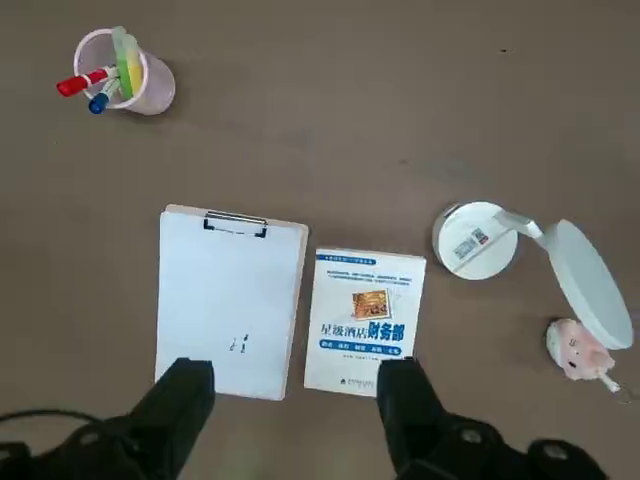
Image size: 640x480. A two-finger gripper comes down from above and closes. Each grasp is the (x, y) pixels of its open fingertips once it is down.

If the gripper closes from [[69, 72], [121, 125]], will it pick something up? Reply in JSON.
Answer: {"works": true}

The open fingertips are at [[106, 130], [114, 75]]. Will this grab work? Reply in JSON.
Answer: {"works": true}

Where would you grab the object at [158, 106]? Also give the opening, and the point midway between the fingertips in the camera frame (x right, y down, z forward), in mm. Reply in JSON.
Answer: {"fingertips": [[74, 70], [127, 114]], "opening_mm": 79, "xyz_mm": [-273, -187, 472]}

